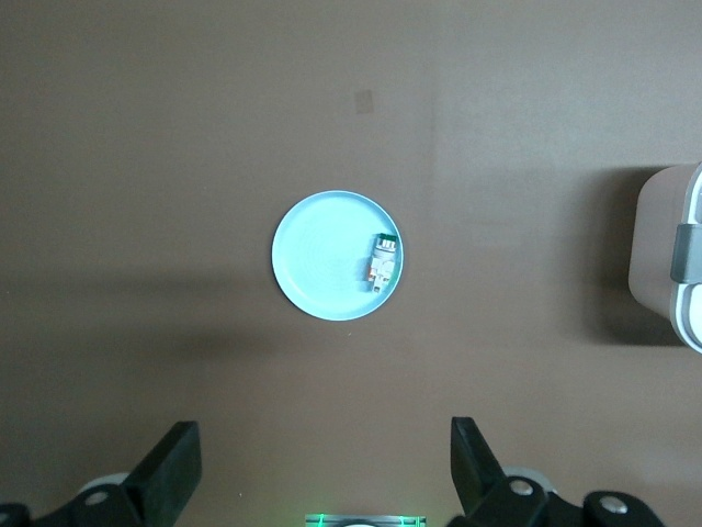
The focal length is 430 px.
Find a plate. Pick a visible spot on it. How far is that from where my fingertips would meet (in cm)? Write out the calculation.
Where the fingertips would meet: at (328, 428), depth ≈ 16.4 cm
Plate: at (325, 257), depth ≈ 61.4 cm
Ahead = object depth − fingertip depth = 61.4 − 16.4 = 45.0 cm
Right of the fingertips ≈ -3.3 cm
Down from the fingertips ≈ -7.8 cm
Distance = √(ahead² + right² + down²) = √(45.0² + (-3.3)² + (-7.8)²) = 45.8 cm
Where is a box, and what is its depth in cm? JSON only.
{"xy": [675, 257], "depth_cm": 46.1}
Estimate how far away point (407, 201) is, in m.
0.599
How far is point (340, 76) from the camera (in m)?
0.573
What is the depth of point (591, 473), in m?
0.663
